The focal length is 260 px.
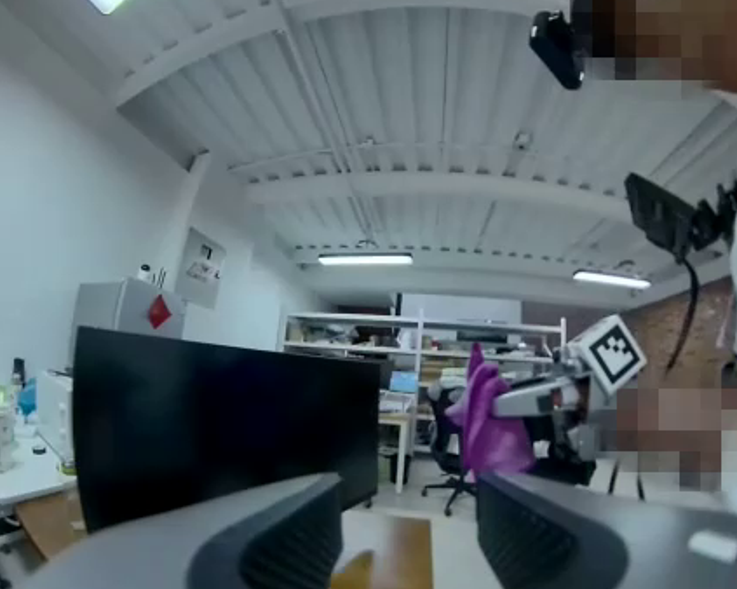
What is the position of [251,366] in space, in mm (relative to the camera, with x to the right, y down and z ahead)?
(-182, 106, 381)

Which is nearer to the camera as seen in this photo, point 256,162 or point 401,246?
point 256,162

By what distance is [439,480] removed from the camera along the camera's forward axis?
2.010m

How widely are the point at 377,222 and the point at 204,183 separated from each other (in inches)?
70.79

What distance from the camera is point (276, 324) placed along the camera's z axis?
132.40 inches

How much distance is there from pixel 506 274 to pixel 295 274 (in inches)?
119.91

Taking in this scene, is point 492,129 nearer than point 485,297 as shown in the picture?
Yes

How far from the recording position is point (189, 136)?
6.146 ft

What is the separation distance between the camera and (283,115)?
175.8cm

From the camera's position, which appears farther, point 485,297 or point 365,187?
point 485,297

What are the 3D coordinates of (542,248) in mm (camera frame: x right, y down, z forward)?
(2180, -664, 2983)

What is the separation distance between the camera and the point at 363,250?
3.716 meters

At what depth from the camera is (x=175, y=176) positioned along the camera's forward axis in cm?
190.8

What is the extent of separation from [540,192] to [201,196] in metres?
2.738

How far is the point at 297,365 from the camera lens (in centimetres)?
44.6

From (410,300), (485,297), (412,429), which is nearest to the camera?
(412,429)

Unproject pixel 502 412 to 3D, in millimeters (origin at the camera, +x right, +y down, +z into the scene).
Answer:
(139, 118, 231)

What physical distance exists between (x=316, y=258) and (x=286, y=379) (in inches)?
136.99

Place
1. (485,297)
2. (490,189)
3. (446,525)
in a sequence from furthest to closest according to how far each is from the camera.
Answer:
1. (485,297)
2. (490,189)
3. (446,525)

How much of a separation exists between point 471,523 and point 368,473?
5.093 feet

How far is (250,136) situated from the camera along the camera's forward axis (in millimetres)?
1947

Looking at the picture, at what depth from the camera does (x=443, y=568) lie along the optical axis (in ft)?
2.897

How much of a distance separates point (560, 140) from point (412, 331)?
2.547 meters
